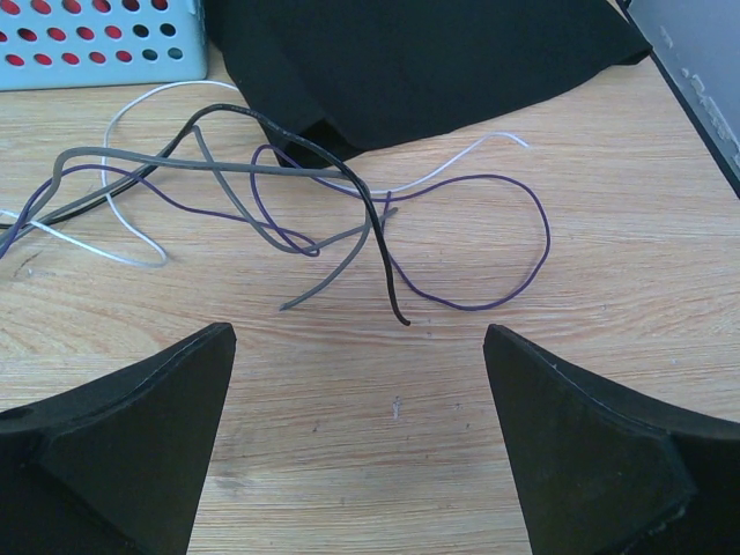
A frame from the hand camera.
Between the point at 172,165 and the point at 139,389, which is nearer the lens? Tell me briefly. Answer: the point at 139,389
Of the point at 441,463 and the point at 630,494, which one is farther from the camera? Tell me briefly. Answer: The point at 441,463, by depth.
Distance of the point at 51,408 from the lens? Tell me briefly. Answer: Roughly 3.1 in from the viewpoint.
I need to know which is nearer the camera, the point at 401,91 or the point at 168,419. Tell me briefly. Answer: Closer: the point at 168,419
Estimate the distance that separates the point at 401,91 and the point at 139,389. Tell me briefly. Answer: ~10.0 in
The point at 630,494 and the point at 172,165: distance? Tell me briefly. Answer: Roughly 10.3 in in a straight line.
